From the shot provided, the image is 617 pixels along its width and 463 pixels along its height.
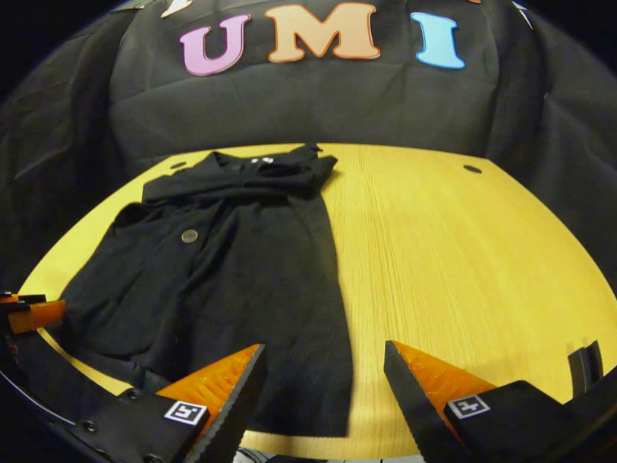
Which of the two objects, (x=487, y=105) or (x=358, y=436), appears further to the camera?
(x=487, y=105)

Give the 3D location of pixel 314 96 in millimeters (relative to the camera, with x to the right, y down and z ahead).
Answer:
(15, -498, 698)

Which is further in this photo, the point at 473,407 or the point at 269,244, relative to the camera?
the point at 269,244

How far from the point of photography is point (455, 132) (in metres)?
0.663

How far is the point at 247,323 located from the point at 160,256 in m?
0.146

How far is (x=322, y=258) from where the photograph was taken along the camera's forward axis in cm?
25.3

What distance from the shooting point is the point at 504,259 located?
9.75 inches

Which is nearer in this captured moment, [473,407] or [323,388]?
[473,407]

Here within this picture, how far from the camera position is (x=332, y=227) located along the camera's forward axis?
0.308 meters

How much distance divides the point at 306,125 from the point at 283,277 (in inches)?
27.55

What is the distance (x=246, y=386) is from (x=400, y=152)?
701mm

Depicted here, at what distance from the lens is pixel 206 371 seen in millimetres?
100

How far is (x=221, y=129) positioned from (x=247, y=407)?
93.9 centimetres

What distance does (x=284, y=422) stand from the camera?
117mm

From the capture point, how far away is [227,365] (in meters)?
0.109

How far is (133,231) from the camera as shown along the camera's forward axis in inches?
11.30

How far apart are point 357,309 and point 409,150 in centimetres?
62.3

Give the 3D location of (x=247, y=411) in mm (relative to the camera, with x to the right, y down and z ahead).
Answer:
(-31, 96, 87)

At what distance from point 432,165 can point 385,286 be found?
1.559ft

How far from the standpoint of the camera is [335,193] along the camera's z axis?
1.306 feet

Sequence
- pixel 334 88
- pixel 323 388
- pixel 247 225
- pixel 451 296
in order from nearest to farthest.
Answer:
pixel 323 388
pixel 451 296
pixel 247 225
pixel 334 88

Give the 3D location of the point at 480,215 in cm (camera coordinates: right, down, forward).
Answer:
(28.3, -4.0, 34.5)

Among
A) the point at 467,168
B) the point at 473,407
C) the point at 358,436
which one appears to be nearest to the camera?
the point at 473,407
